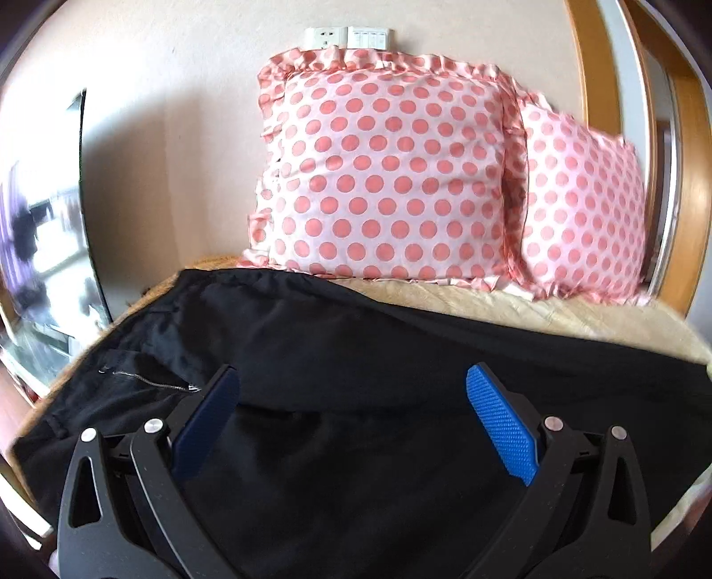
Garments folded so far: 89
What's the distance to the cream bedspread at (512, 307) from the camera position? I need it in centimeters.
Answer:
36.7
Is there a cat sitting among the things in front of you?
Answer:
No, I don't see a cat anywhere.
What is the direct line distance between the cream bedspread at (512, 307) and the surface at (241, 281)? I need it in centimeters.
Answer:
41.5
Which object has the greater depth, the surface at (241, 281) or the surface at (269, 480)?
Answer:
surface at (241, 281)
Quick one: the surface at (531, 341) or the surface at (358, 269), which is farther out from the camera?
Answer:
surface at (358, 269)
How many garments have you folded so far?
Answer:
I have folded 89 garments so far.
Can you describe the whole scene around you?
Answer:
A black piece of clothing with a zipper lies spread over a cream, bed-like surface, and two ruffled pink-and-white polka-dot pillows stand against a beige wall. White electrical fittings are on the wall above the pillows, a dark-edged glossy panel is at the left, and wood-toned framing is at the right. My two dark gripper fingers with blue pads reach in from the bottom.
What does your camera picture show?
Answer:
It shows a black garment spread out on a pale surface, with two frilly polka-dot pillows behind it and gripper fingers in the foreground.
